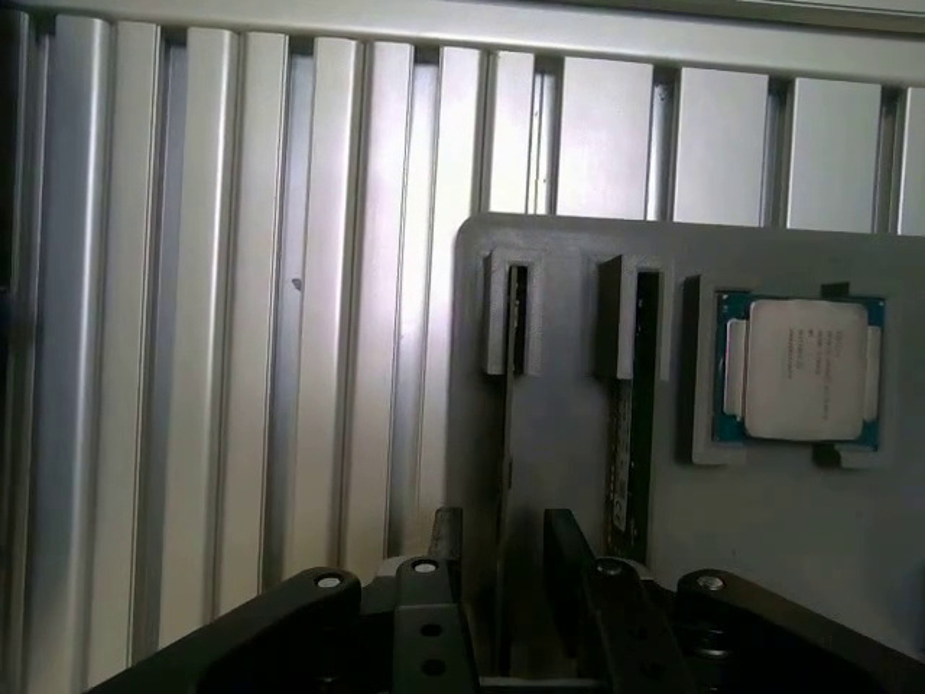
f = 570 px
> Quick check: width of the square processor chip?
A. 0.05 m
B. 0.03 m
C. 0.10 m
A
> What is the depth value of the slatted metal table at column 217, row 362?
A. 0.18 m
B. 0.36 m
A
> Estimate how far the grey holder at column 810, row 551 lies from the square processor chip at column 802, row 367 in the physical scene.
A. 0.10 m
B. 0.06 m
B
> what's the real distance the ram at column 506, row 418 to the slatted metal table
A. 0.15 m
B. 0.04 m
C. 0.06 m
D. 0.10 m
D
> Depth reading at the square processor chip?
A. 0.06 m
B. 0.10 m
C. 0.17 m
C
